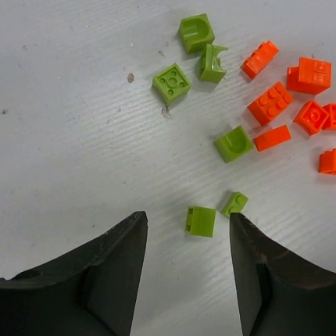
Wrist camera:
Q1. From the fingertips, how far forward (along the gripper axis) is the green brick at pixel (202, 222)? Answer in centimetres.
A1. 0.9 cm from the fingertips.

